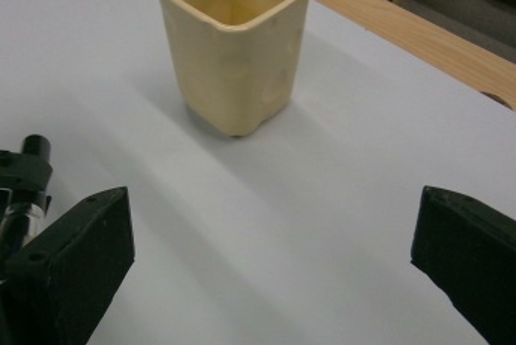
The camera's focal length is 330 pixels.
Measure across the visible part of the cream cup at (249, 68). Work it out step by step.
Physical size ≈ 9.5 cm
Endpoints: (175, 68), (297, 68)
Size in the image = 297 − 175 = 122 px
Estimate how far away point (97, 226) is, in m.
0.075
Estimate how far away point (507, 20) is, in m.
1.335
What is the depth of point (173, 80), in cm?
31.9
